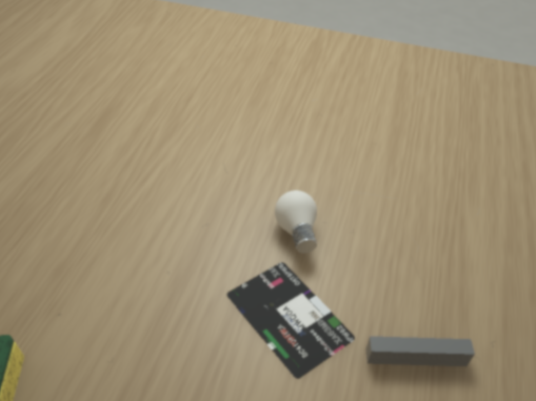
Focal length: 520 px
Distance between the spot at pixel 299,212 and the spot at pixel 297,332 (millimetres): 95 millimeters
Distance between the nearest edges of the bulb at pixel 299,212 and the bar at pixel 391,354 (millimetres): 86 millimeters
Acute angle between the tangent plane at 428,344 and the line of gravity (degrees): 90 deg
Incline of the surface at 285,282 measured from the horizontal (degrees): 0 deg
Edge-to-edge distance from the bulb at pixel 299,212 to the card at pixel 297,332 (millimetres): 14 millimeters
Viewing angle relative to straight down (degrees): 46 deg
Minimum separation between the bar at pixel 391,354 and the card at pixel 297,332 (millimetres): 10 millimeters
